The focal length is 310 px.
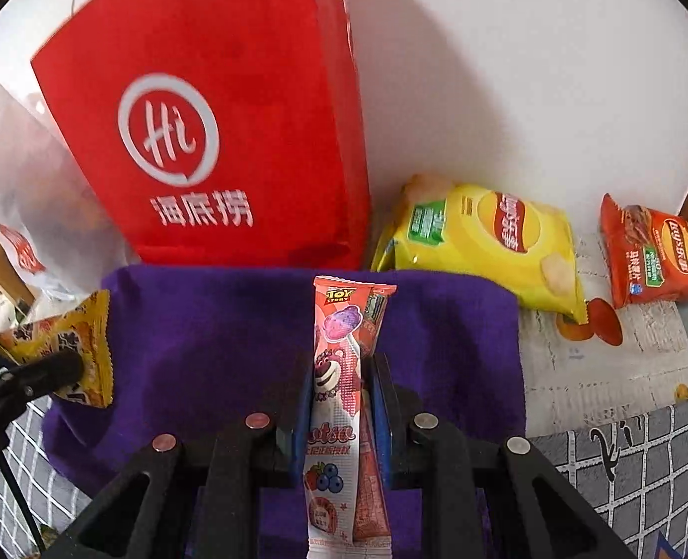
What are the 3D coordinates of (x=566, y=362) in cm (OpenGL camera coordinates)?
(17.5, -6.5, -18.8)

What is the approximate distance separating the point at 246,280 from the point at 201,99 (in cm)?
14.0

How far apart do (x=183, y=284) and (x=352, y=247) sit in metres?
0.15

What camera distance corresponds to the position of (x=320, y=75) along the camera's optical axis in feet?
0.39

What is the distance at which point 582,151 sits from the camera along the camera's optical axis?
223 millimetres

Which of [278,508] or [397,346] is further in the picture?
[397,346]

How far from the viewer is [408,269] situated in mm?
221

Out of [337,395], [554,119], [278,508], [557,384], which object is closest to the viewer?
[337,395]

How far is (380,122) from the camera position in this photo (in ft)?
0.82

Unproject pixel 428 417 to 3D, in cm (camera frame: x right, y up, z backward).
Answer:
(2.4, -3.9, -7.8)

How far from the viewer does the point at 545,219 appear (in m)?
0.23

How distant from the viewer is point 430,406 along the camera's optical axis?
0.18m

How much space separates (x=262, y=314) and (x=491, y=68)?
11.20 inches

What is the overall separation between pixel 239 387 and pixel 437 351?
14.2cm

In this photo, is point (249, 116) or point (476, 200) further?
point (476, 200)

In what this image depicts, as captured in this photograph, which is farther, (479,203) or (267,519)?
(479,203)

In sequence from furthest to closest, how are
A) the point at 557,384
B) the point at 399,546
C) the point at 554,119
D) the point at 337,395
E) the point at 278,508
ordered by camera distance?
the point at 554,119
the point at 557,384
the point at 278,508
the point at 399,546
the point at 337,395

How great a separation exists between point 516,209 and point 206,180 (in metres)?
0.25

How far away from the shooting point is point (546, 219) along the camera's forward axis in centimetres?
22.9

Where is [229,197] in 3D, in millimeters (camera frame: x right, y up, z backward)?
(-76, 55, -190)

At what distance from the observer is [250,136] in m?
0.15

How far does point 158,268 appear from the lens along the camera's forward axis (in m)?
0.25
